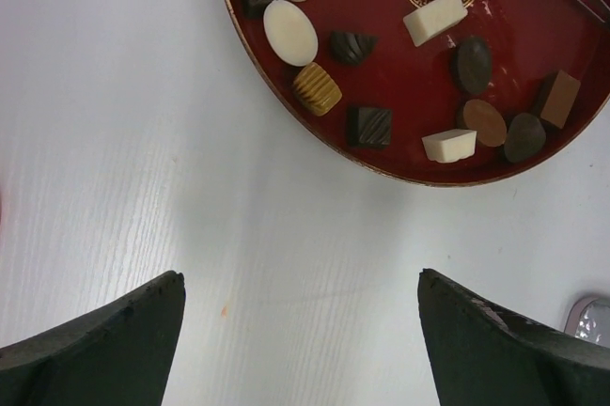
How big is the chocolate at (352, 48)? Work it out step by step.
True size ≈ 2.5 cm
Opposite edges: (331, 46), (372, 51)
Apparent size = √((372 − 331)² + (51 − 46)²) = 41 px
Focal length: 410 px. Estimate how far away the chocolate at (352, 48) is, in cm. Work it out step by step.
Depth = focal length × true size / apparent size = 410 × 2.5 / 41 = 25.0 cm
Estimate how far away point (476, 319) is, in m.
0.098
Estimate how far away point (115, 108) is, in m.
0.241
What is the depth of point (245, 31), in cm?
23.3
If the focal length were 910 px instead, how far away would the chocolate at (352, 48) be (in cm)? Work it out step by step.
Depth = focal length × true size / apparent size = 910 × 2.5 / 41 = 55.5 cm
